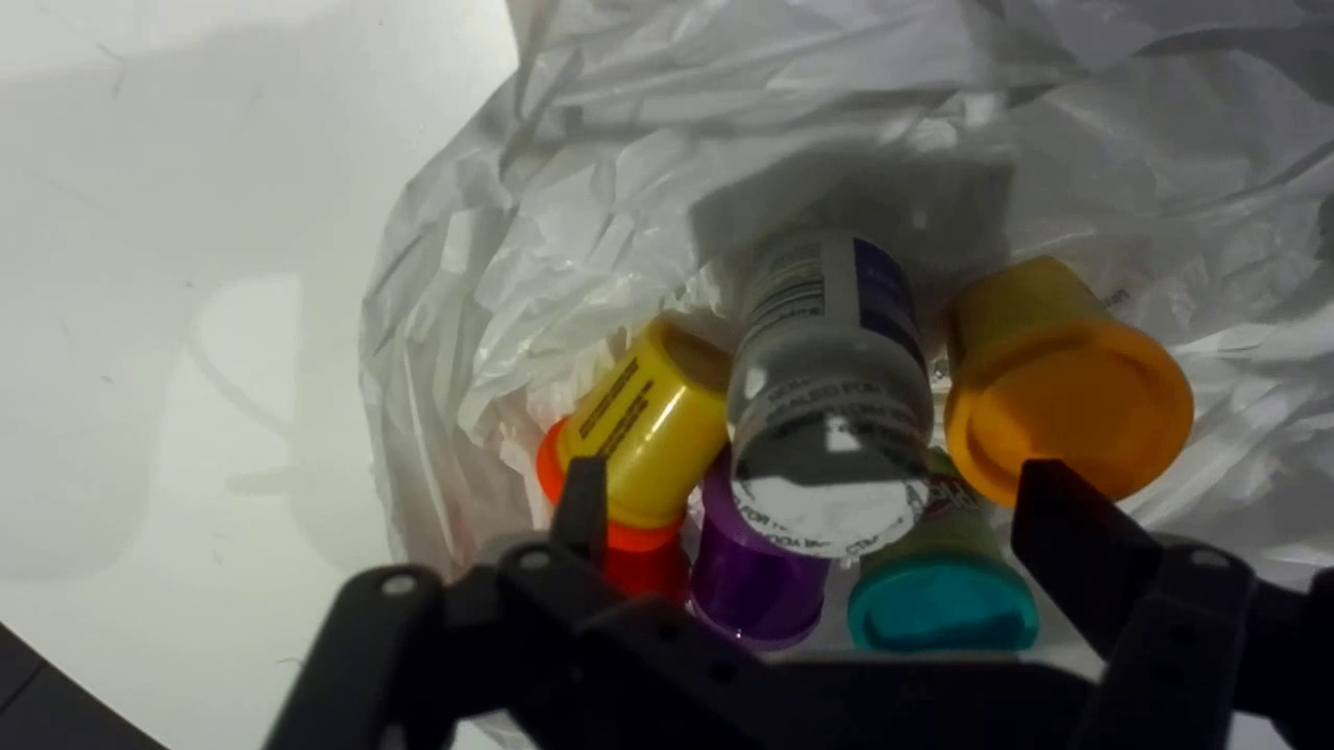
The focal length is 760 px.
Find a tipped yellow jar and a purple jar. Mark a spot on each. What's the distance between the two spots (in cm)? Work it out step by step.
Tipped yellow jar: at (651, 417), depth ~ 20.8 cm
Purple jar: at (756, 582), depth ~ 23.9 cm
Offset in the image plane ~ 6.2 cm
Depth offset = 23.9 - 20.8 = 3.1 cm
Total distance = sqrt(offset in the image plane**2 + depth offset**2) = sqrt(6.2**2 + 3.1**2) = 6.9 cm
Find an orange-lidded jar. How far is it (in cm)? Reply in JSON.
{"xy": [1073, 406], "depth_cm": 17.3}
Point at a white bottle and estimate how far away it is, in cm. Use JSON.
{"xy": [834, 365], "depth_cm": 15.7}
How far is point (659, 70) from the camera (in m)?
0.14
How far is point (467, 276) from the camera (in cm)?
20.5
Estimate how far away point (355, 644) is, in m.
0.10
